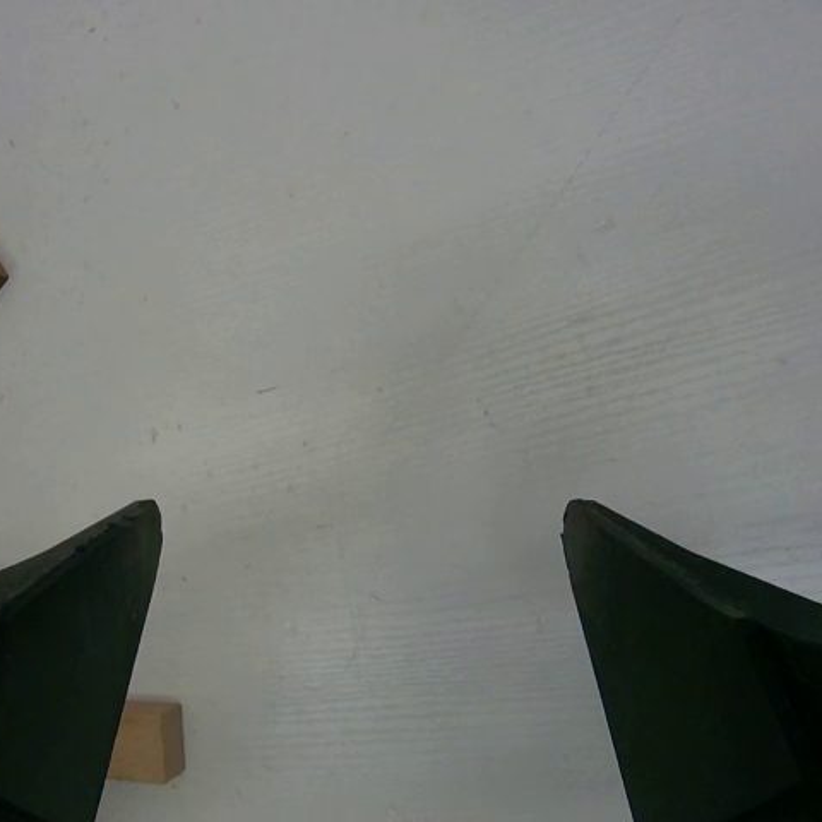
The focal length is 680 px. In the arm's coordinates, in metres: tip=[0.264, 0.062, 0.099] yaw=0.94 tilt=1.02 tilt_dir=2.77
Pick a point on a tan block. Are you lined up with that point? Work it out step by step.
Tan block: at (146, 754)
Going straight down, the gripper lands at: (480, 493)
Error right in the picture ≈ -0.142 m
Error up in the picture ≈ -0.111 m
Picture right, in the arm's axes = (cos(yaw), sin(yaw)) = (cos(0.94), sin(0.94)) = (0.590, 0.808)
Picture up, in the arm's axes = (-sin(yaw), cos(yaw)) = (-0.808, 0.590)
Move = error right × picture right + error up × picture up = -0.142 × (0.590, 0.808) + (-0.111) × (-0.808, 0.590) = (0.006, -0.180) m
New position = tip + move = (0.264, 0.062) + (0.006, -0.180) = (0.270, -0.118) m
Distance to move = √(0.006² + (-0.180)²) = 0.180 m
Lined up (within 0.02 m)? 0.180 ≥ 0.02, so no
